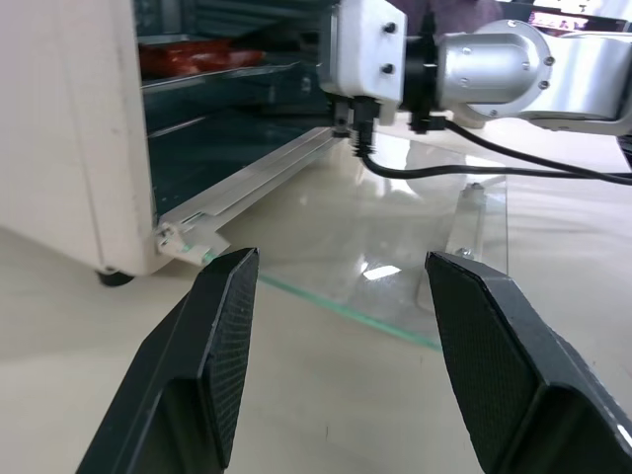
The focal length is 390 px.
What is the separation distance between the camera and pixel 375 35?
203mm

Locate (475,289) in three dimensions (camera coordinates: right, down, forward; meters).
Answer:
(0.030, 0.010, 0.074)

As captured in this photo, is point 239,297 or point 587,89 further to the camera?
point 587,89

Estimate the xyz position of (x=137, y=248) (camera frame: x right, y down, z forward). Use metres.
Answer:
(-0.080, 0.004, 0.173)

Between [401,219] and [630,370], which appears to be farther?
[401,219]

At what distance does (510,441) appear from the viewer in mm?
63

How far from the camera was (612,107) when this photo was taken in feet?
0.80

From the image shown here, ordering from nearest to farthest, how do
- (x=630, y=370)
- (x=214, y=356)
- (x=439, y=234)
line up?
(x=214, y=356) < (x=630, y=370) < (x=439, y=234)

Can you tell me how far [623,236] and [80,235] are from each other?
1.246 ft

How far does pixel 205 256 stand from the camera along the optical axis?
0.575 ft

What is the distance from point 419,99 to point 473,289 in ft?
0.65

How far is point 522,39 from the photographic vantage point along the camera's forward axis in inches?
9.17

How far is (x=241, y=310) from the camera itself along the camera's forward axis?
0.267 ft

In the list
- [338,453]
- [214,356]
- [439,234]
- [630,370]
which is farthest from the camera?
[439,234]

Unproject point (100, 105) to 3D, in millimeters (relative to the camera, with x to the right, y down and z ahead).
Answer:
(-81, -50, 145)

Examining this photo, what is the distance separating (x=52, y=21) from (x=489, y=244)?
270 millimetres

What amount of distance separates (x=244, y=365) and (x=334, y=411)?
0.08 meters

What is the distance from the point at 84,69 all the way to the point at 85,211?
0.209 feet

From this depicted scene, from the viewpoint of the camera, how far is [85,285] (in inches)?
7.87

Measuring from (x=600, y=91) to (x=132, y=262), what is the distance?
0.944 ft

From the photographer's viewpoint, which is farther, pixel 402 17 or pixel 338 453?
pixel 402 17

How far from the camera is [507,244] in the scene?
279mm

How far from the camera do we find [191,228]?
0.18 meters
